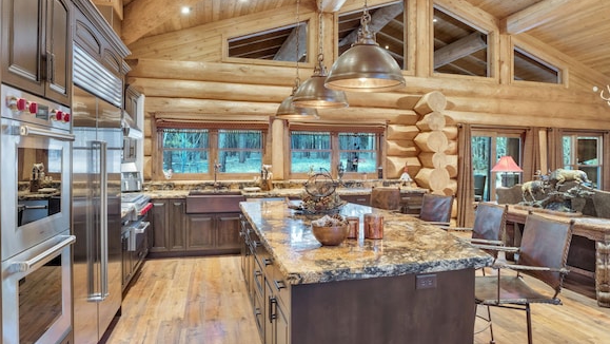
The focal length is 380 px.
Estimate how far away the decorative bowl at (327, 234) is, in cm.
203.1
